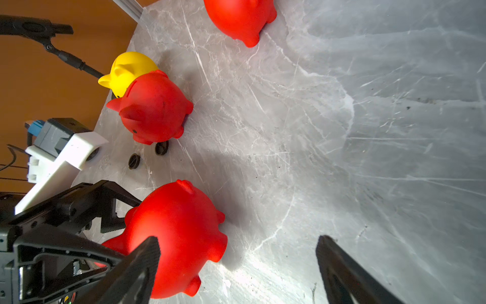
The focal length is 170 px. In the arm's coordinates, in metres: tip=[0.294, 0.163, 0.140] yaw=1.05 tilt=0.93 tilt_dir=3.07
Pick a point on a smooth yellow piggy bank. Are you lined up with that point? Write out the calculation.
Smooth yellow piggy bank: at (132, 64)
Spot straight below the gripper: (293, 229)
Error right in the picture ~ -0.273 m
Error up in the picture ~ 0.279 m
Picture right, in the arm's axes = (cos(yaw), sin(yaw)) = (cos(1.05), sin(1.05)) = (0.498, 0.867)
Picture up, in the arm's axes = (-sin(yaw), cos(yaw)) = (-0.867, 0.498)
Move = error right * picture right + error up * picture up = -0.273 * (0.498, 0.867) + 0.279 * (-0.867, 0.498) = (-0.378, -0.098) m
Target = tip + move = (0.294, 0.163) + (-0.378, -0.098) = (-0.084, 0.065) m
Distance to move = sqrt((-0.378)**2 + (-0.098)**2) = 0.390 m
Lined up (within 0.02 m)? 0.390 >= 0.02, so no
